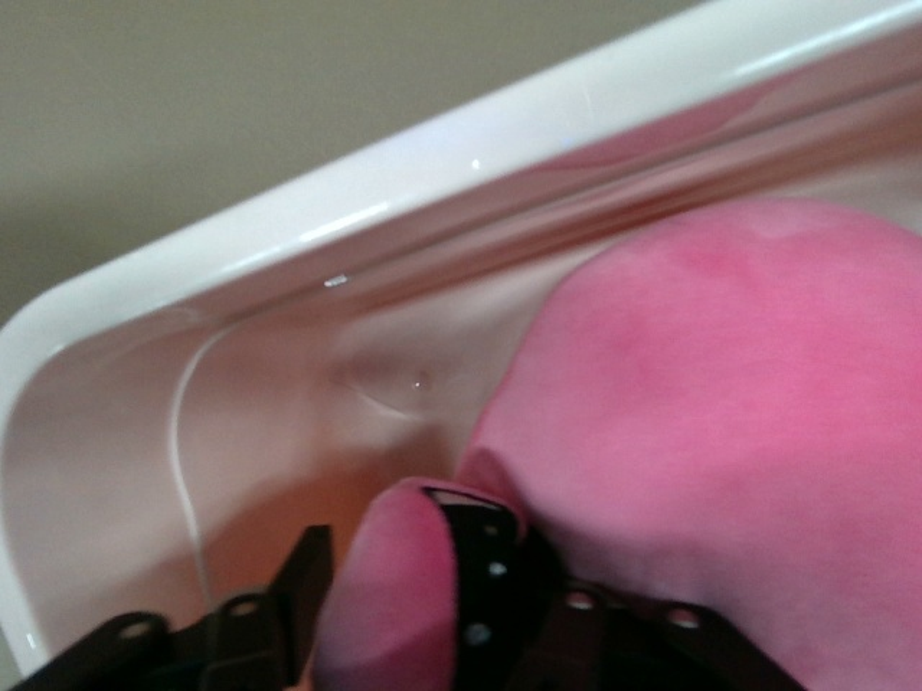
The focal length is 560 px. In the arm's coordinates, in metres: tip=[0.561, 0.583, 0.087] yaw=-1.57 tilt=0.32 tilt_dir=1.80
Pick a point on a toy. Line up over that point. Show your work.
Toy: at (721, 432)
Going straight down, the gripper lands at: (494, 453)
Gap right in the image ≈ 0.074 m
Gap up in the image ≈ 0.048 m
Image right, in the arm's axes = (cos(yaw), sin(yaw)) = (cos(-1.57), sin(-1.57)) = (0.001, -1.000)
Image up, in the arm's axes = (-sin(yaw), cos(yaw)) = (1.000, 0.001)
Move = gap right * image right + gap up * image up = 0.074 * (0.001, -1.000) + 0.048 * (1.000, 0.001) = (0.048, -0.074) m
Target = tip + move = (0.561, 0.583) + (0.048, -0.074) = (0.609, 0.509) m
Length of the move = sqrt(0.048^2 + (-0.074)^2) = 0.088 m
Lined up before the move (within 0.02 m)? 0.088 >= 0.02, so no
